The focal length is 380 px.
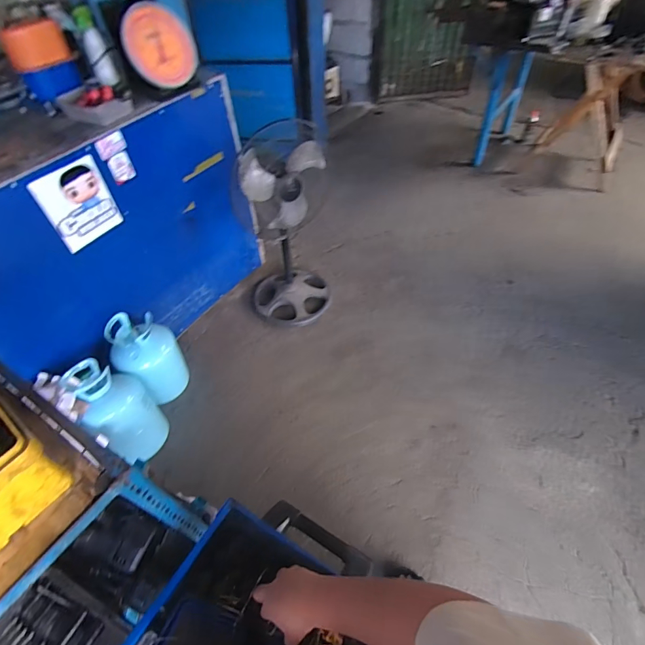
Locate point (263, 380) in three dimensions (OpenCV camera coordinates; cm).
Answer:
(-26.5, 26.0, 168.2)

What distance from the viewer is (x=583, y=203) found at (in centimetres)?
234.1

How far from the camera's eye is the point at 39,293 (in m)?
1.23

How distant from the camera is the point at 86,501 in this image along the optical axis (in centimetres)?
48.2

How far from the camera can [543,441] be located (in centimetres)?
144.3

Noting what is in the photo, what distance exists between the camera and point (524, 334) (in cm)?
177.8

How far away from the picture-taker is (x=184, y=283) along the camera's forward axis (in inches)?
67.29

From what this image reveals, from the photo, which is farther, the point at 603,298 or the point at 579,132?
the point at 579,132

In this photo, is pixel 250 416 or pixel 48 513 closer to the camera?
pixel 48 513

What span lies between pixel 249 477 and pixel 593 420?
4.354 feet

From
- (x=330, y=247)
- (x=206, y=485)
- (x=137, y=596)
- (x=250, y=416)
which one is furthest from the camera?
(x=330, y=247)

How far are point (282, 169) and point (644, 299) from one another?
67.15 inches

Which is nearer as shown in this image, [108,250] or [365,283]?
[108,250]

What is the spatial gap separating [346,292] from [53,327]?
1271mm

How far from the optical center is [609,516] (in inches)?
50.39

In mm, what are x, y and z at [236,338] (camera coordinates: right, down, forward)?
(-414, 82, 1821)

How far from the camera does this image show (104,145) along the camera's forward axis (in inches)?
48.34

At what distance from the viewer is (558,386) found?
1594 mm

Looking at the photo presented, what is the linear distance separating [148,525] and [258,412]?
683 mm

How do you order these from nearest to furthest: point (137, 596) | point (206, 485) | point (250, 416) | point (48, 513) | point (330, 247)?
point (48, 513)
point (137, 596)
point (206, 485)
point (250, 416)
point (330, 247)

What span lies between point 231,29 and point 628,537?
121.37 inches

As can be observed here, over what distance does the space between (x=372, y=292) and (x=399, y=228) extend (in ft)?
2.05

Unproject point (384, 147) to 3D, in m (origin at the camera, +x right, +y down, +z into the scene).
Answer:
(0.413, -1.165, 2.675)
